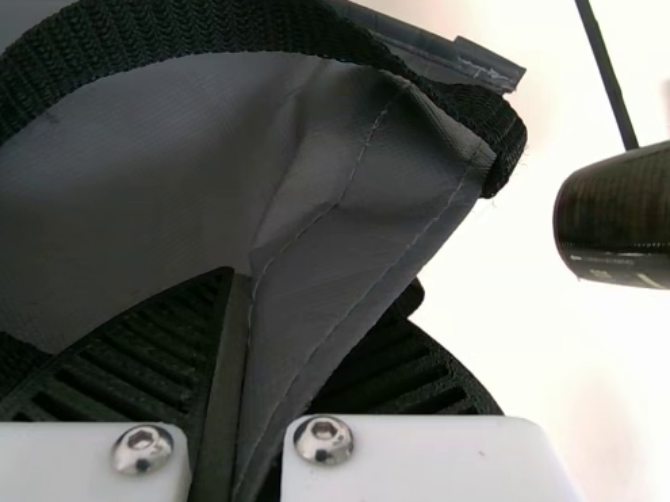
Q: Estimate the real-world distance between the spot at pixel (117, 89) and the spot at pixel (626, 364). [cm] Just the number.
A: 39.5
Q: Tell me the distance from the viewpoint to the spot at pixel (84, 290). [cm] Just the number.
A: 23.1
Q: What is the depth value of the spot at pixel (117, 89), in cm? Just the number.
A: 24.6
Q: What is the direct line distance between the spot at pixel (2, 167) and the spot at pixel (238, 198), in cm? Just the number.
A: 11.4
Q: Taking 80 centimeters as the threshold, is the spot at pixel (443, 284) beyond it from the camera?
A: no
